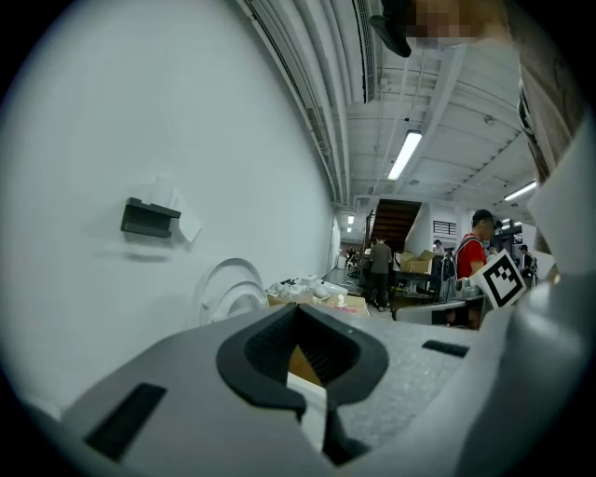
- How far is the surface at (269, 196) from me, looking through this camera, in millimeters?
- 1042 millimeters
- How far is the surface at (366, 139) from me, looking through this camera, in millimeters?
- 1874 millimeters
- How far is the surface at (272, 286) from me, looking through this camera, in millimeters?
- 1146 millimeters
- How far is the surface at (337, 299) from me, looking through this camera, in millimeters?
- 1177 millimeters
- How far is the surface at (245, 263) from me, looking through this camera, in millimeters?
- 602 millimeters
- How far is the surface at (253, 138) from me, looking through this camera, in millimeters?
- 785 millimeters
